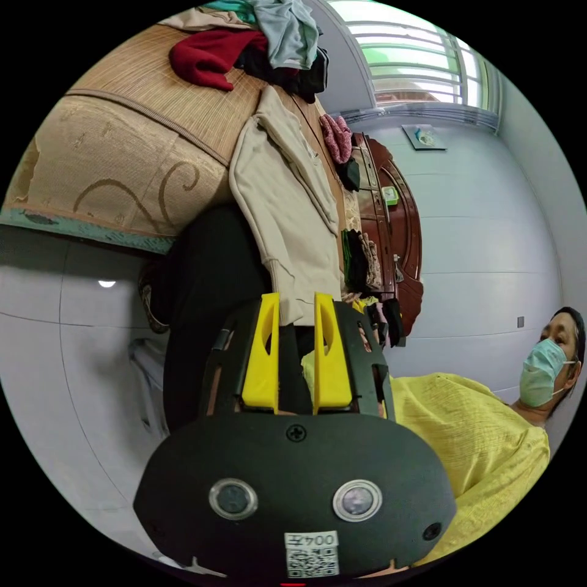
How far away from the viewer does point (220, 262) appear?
186 millimetres

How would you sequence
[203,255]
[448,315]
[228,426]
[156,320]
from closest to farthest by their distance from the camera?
[228,426] < [203,255] < [156,320] < [448,315]

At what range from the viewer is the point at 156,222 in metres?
0.201

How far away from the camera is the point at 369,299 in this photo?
1.113 metres

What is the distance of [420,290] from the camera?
1.226 metres

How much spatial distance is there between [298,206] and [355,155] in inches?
63.25

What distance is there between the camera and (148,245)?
25.0 centimetres

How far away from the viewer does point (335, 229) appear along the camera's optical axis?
2.253 ft

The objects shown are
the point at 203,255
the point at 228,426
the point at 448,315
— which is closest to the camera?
the point at 228,426

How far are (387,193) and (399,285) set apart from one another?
2.853 ft

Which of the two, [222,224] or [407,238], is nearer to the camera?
[222,224]

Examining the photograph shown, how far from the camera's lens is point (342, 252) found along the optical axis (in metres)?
0.941

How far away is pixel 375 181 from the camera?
1295 millimetres

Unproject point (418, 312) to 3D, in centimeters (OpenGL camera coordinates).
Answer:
(104.3, -11.0, -124.6)

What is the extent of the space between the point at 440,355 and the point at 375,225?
1.268 m

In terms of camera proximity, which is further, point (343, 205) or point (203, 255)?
point (343, 205)

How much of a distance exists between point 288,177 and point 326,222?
0.939ft

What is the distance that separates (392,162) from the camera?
1319mm

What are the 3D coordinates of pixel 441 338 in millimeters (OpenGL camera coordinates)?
(1261, -339, -1147)

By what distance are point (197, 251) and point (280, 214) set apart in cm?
21.0

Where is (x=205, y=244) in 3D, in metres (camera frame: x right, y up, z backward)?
(-0.113, 0.068, -0.190)

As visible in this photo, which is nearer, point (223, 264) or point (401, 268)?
point (223, 264)

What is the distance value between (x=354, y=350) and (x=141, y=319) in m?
0.693
